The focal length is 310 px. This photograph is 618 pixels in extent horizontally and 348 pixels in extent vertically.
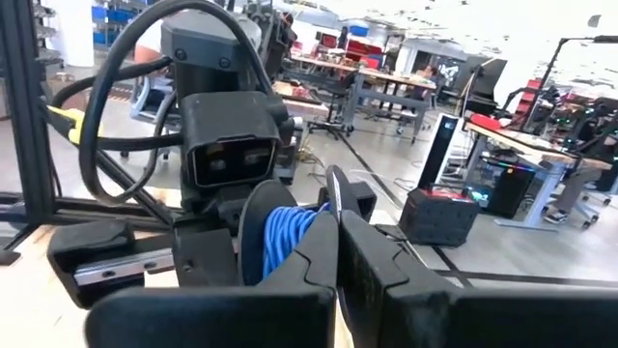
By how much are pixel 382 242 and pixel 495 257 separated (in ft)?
8.756

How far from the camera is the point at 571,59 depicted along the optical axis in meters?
3.167

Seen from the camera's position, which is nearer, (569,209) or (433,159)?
(433,159)

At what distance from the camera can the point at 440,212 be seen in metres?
2.157

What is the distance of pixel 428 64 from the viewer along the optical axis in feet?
15.247

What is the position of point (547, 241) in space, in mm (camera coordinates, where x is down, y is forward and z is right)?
(613, 2696, 2097)

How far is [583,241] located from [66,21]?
6.500 metres

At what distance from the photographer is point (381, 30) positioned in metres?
4.848

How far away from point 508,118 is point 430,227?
6.021 ft

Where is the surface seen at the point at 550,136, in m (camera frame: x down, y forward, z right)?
(-0.328, 2.965, 2.334)

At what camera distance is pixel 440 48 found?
4540 mm

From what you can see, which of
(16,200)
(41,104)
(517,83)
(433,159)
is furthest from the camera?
(517,83)

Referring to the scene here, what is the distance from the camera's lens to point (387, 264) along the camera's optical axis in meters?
0.067

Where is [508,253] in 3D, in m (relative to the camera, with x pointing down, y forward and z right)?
(0.632, 2.363, 1.533)

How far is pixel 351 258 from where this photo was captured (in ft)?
0.272

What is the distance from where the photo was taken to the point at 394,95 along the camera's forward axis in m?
4.429

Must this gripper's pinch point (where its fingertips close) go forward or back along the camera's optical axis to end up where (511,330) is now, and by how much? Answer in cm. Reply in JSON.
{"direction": "back", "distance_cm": 7.4}

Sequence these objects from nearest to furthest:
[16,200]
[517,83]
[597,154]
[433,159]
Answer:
[16,200] → [433,159] → [597,154] → [517,83]

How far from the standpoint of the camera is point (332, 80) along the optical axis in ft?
13.122

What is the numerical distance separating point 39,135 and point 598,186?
4.013 m

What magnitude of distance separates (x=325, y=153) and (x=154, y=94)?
2010mm

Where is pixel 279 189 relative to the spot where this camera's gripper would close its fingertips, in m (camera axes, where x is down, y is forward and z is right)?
(-0.008, 0.058, -0.026)

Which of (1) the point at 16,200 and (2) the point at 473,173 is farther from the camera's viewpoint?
(2) the point at 473,173

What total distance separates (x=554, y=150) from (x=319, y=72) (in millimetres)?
2619

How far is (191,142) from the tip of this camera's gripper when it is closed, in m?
0.109

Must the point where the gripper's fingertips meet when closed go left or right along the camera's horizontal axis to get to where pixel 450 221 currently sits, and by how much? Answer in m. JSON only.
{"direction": "right", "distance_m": 0.999}

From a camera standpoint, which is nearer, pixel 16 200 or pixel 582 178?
pixel 16 200
